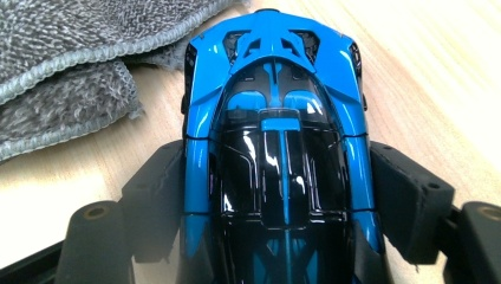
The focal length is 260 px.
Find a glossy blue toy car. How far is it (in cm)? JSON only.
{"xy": [280, 225], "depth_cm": 6.4}
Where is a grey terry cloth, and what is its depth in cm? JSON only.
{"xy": [69, 38], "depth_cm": 9.0}
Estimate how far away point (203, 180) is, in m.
0.07
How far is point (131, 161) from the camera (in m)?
0.11
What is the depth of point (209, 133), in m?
0.08
